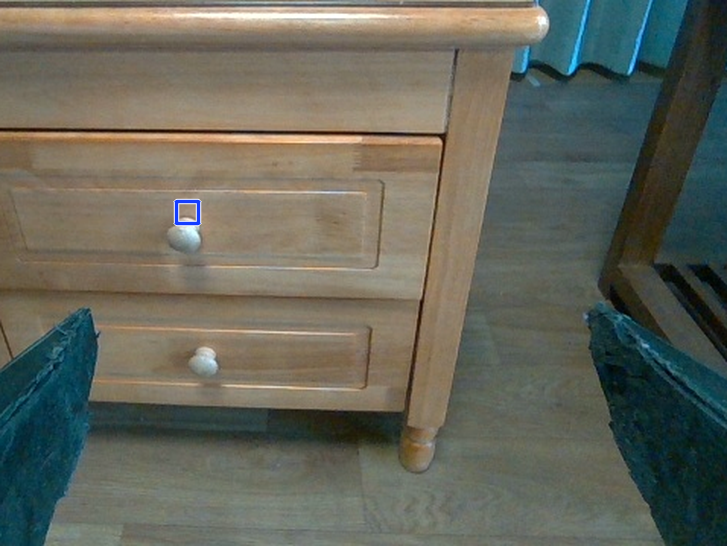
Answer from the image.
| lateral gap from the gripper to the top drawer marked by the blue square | 8.2 cm left. |
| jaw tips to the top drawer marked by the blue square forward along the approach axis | 31.2 cm. |
